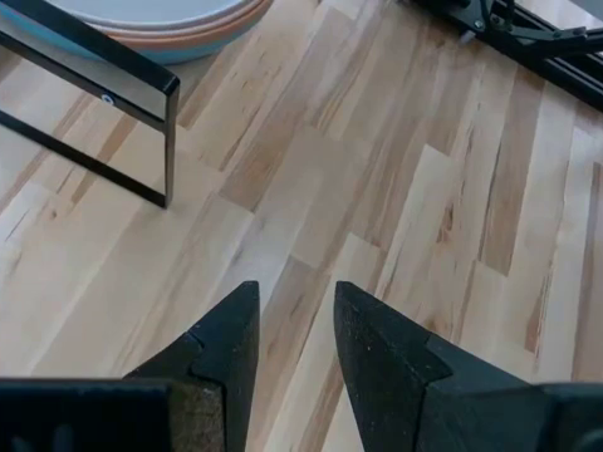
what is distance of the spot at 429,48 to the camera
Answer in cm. Around 52.6 cm
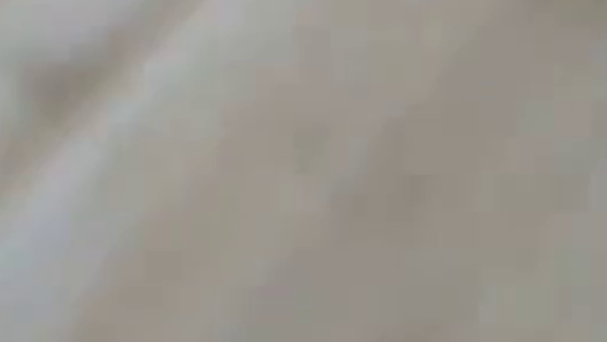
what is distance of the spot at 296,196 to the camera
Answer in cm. Around 29.4 cm
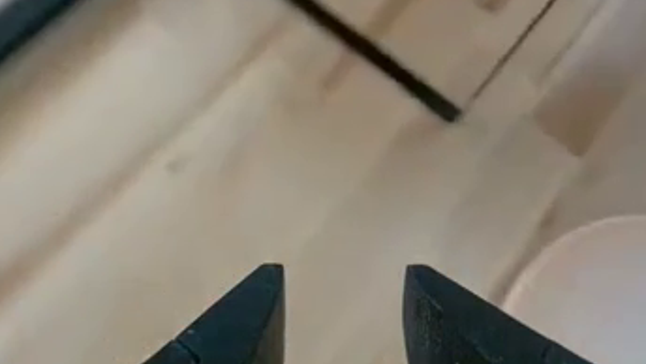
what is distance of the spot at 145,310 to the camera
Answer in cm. Around 29.2 cm
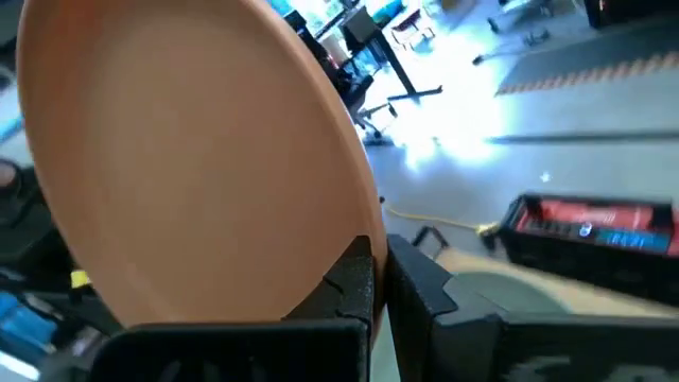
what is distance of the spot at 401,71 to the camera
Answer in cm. Around 333.9 cm
